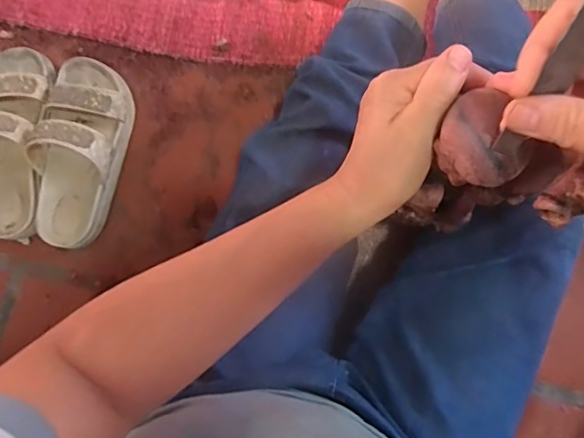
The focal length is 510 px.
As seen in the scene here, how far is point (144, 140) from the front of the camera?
68.5cm

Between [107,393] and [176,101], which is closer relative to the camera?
[107,393]

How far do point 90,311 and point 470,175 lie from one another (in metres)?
0.246

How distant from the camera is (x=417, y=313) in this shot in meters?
0.456

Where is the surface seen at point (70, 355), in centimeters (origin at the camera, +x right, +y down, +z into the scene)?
(-12.5, 7.6, 33.7)

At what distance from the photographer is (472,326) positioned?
429mm

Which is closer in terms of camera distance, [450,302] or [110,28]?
[450,302]

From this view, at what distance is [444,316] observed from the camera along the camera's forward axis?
0.442 metres

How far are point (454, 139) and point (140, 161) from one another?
0.513m

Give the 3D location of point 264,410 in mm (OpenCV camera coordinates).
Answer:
(-15, 133, 398)

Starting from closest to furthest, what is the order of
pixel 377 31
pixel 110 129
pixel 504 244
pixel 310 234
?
pixel 310 234 → pixel 504 244 → pixel 377 31 → pixel 110 129

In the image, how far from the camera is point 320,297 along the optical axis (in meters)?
0.512

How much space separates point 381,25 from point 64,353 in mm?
436

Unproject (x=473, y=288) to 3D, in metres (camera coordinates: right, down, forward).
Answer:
(0.155, 0.058, 0.430)

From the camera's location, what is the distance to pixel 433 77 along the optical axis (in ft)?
0.880

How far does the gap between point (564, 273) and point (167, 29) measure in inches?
22.30

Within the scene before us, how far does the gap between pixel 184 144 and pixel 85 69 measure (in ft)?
0.496

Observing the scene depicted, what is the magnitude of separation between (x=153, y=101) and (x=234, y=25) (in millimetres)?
146

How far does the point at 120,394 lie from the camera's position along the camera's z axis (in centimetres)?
33.9

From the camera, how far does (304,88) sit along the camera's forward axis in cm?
50.4

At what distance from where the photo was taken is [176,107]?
68.5 centimetres

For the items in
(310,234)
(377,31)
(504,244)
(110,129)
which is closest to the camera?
(310,234)

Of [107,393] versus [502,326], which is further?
[502,326]
